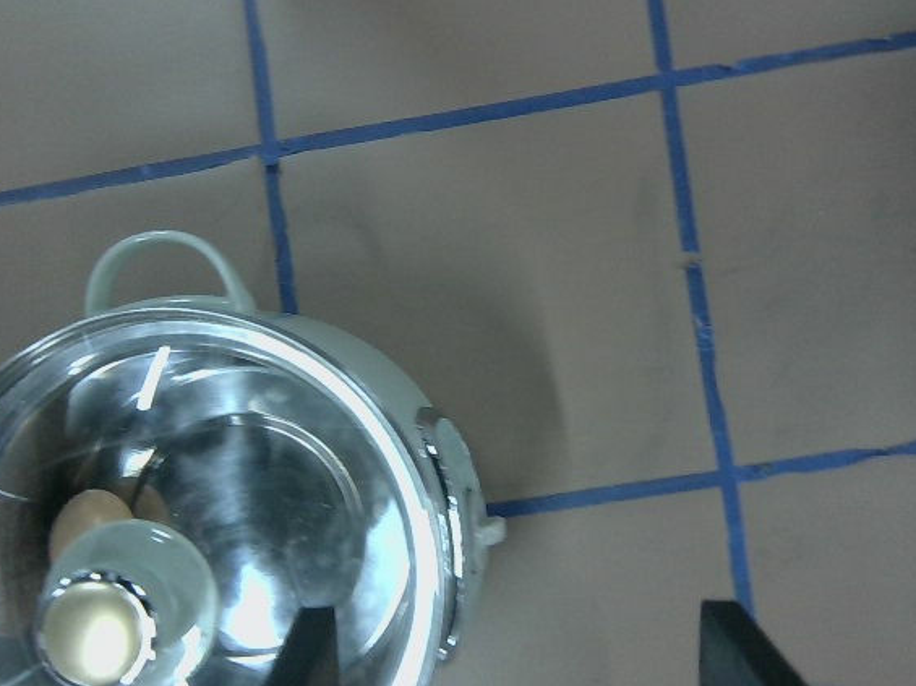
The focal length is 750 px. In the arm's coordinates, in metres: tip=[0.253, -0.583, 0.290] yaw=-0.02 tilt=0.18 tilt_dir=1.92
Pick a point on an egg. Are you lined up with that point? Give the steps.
Egg: pixel (93, 508)
Going straight down, the gripper lands at: (514, 494)
Error right in the picture ≈ -0.220 m
Error up in the picture ≈ 0.002 m
Picture right, in the arm's axes = (cos(yaw), sin(yaw)) = (cos(-0.02), sin(-0.02)) = (1.000, -0.020)
Picture up, in the arm's axes = (-sin(yaw), cos(yaw)) = (0.020, 1.000)
Move = error right × picture right + error up × picture up = -0.220 × (1.000, -0.020) + 0.002 × (0.020, 1.000) = (-0.220, 0.006) m
Target = tip + move = (0.253, -0.583) + (-0.220, 0.006) = (0.033, -0.577) m
Distance to move = √((-0.220)² + 0.006²) = 0.220 m
Lined up (within 0.02 m)? 0.220 ≥ 0.02, so no
